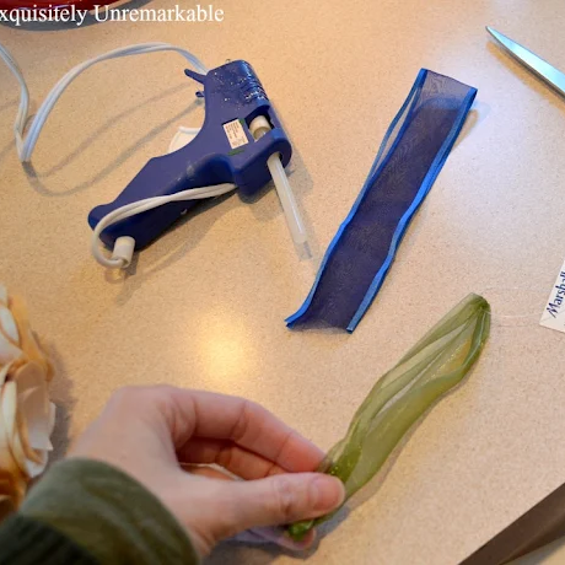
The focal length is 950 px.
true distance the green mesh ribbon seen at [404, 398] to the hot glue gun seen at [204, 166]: 0.203 m
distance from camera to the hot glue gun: 0.610 m
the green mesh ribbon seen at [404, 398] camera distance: 0.533 m
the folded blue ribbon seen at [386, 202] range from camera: 0.616 m
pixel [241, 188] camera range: 0.621 m
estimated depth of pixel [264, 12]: 0.733 m
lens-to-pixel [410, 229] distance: 0.606 m
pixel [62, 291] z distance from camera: 0.602 m
